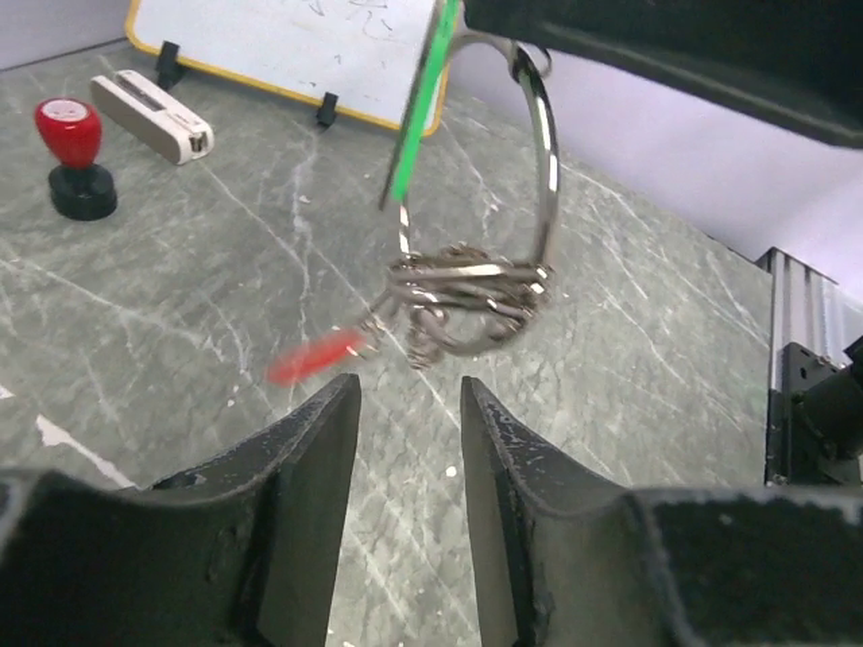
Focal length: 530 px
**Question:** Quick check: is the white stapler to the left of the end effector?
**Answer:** yes

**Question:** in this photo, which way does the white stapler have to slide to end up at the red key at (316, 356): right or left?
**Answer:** right

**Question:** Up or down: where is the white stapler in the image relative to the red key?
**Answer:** up

